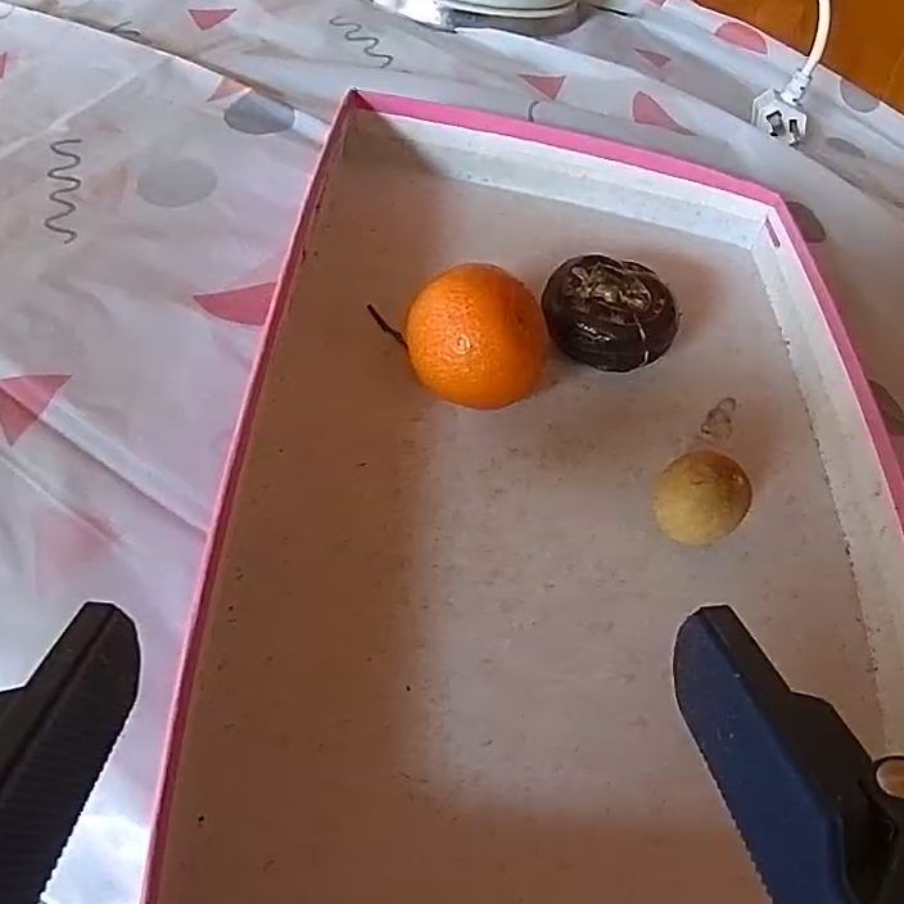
**Question:** Which sits closer to the frame's left border: the small tan fruit seen at x=700, y=495 or the orange seen at x=471, y=326?
**Answer:** The orange.

**Question:** Is the small tan fruit seen at x=700, y=495's pixel x-coordinate greater than half the image width?
**Answer:** Yes.

**Question:** Which of the small tan fruit seen at x=700, y=495 or the dark round fruit seen at x=606, y=308 has the larger y coordinate if y increases upward in the image?
**Answer:** The dark round fruit.

**Question:** Which is safer from a crop that removes the top part of the photo, the small tan fruit seen at x=700, y=495 or the orange seen at x=471, y=326?
**Answer:** The small tan fruit.

